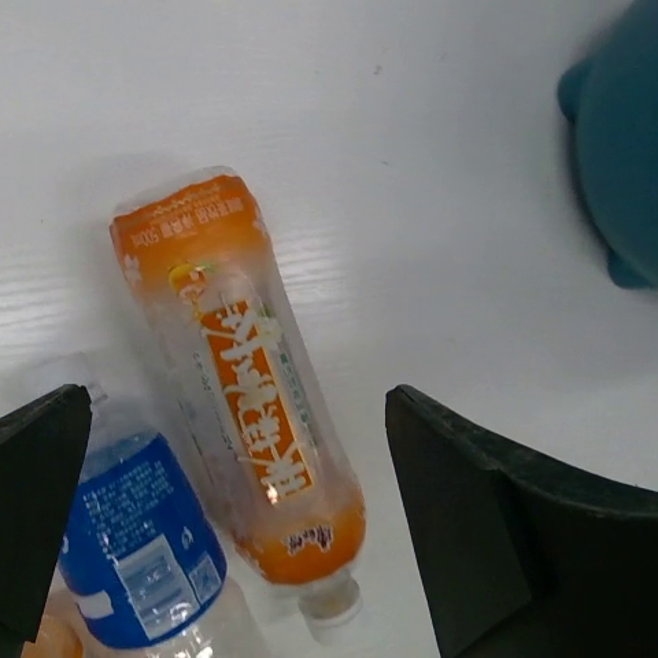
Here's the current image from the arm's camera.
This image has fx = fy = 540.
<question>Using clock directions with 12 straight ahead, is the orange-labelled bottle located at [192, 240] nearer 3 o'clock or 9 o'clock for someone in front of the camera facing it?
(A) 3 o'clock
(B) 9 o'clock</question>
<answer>A</answer>
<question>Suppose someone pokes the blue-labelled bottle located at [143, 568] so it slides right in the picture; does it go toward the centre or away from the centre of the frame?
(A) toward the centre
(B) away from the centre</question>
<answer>A</answer>
